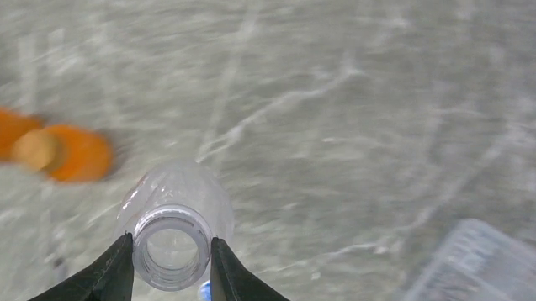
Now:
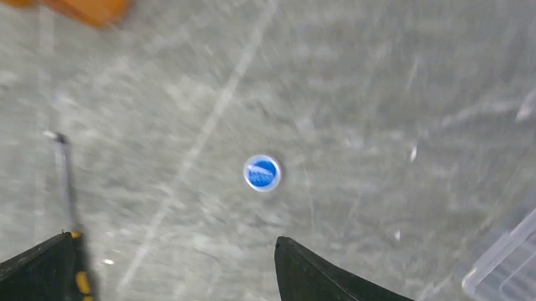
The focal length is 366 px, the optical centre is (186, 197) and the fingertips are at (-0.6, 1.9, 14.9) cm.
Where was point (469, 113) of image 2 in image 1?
[347, 249]
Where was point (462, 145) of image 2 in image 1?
[345, 271]
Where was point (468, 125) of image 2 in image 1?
[347, 257]
